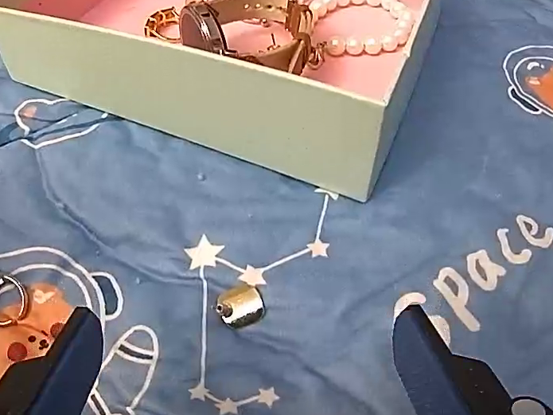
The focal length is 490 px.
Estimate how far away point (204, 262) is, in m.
0.164
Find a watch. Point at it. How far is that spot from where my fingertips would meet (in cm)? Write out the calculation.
Where the fingertips would meet: at (249, 316), depth ≈ 12.9 cm
Watch: at (204, 18), depth ≈ 19.6 cm
Ahead = object depth - fingertip depth = 19.6 - 12.9 = 6.7 cm
Right of the fingertips ≈ -1.8 cm
Down from the fingertips ≈ -10.4 cm
Straight-line distance = sqrt(ahead^2 + right^2 + down^2) = sqrt(6.7^2 + (-1.8)^2 + (-10.4)^2) = 12.5 cm
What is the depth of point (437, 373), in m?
0.086
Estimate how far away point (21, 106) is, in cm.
22.3
